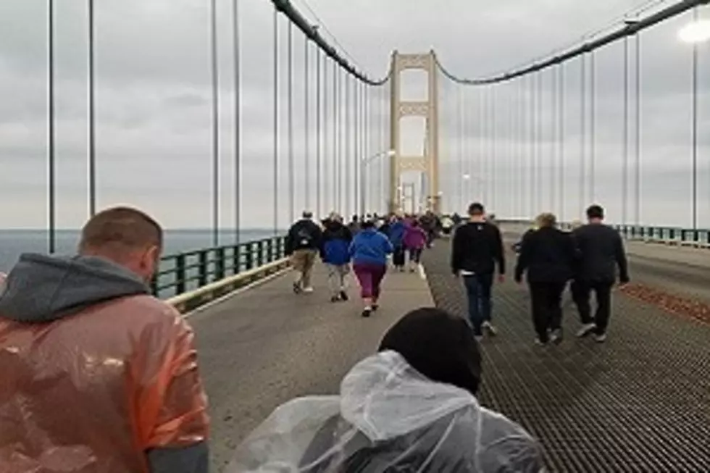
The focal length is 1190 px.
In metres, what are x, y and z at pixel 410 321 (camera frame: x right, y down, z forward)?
(0.12, 0.18, 2.54)

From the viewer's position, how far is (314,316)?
1688 cm

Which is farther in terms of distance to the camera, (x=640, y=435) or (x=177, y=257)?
(x=177, y=257)

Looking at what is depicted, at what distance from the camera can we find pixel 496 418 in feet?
7.84

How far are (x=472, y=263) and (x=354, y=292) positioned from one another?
9040mm

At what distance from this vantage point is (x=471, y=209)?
1326cm

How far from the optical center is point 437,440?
7.59 feet

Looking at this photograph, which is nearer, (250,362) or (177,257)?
(250,362)

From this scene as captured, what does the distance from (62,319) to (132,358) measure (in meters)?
0.22

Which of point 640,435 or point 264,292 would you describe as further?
point 264,292

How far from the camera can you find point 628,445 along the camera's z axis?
24.2 feet

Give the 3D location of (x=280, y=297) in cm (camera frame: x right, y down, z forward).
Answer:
(-131, 106, 2069)

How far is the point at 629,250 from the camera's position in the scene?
42500 millimetres

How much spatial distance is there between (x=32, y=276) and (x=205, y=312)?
14.3 m

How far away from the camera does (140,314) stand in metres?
2.87

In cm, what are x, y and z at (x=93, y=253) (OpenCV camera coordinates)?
(-67, 4, 305)

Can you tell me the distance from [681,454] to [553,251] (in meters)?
5.53

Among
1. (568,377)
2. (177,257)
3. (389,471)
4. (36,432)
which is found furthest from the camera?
(177,257)

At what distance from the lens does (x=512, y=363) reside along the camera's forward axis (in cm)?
1134

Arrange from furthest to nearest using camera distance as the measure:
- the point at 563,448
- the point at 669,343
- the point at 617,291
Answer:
the point at 617,291
the point at 669,343
the point at 563,448

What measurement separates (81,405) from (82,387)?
0.04 m

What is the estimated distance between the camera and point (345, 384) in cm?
252

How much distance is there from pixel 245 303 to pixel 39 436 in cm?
1624
